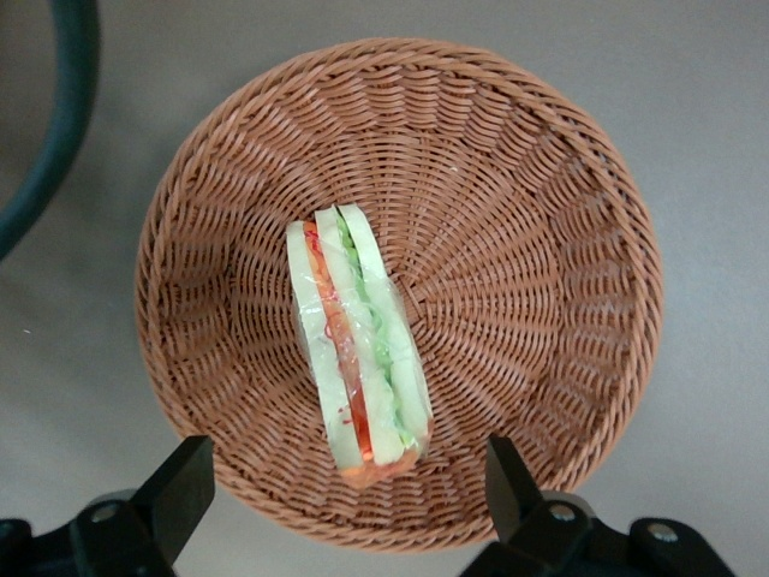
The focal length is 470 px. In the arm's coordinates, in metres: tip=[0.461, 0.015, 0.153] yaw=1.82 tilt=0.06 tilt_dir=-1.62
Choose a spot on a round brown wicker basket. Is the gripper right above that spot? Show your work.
Round brown wicker basket: pixel (500, 201)
Going straight down, the gripper lands at: (364, 399)
Gap right in the image ≈ 0.075 m
Gap up in the image ≈ 0.089 m
Image right, in the arm's axes = (cos(yaw), sin(yaw)) = (cos(1.82), sin(1.82)) = (-0.247, 0.969)
Image up, in the arm's axes = (-sin(yaw), cos(yaw)) = (-0.969, -0.247)
Move = gap right × image right + gap up × image up = 0.075 × (-0.247, 0.969) + 0.089 × (-0.969, -0.247) = (-0.105, 0.051) m
New position = tip + move = (0.461, 0.015) + (-0.105, 0.051) = (0.356, 0.066) m
Distance to move = √((-0.105)² + 0.051²) = 0.117 m
Lined up (within 0.02 m)? 0.117 ≥ 0.02, so no
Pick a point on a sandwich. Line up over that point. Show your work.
Sandwich: pixel (358, 341)
Going straight down, the gripper lands at: (364, 399)
Gap right in the image ≈ -0.005 m
Gap up in the image ≈ 0.021 m
Image right, in the arm's axes = (cos(yaw), sin(yaw)) = (cos(1.82), sin(1.82)) = (-0.247, 0.969)
Image up, in the arm's axes = (-sin(yaw), cos(yaw)) = (-0.969, -0.247)
Move = gap right × image right + gap up × image up = -0.005 × (-0.247, 0.969) + 0.021 × (-0.969, -0.247) = (-0.019, -0.010) m
New position = tip + move = (0.461, 0.015) + (-0.019, -0.010) = (0.442, 0.005) m
Distance to move = √((-0.019)² + (-0.010)²) = 0.021 m
Lined up before moving (within 0.02 m)? 0.021 ≥ 0.02, so no
